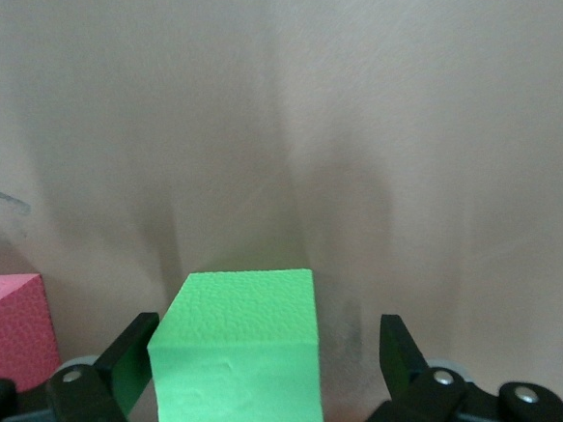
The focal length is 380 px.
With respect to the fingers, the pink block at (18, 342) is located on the left.
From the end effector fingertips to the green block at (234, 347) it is 1.7 inches.
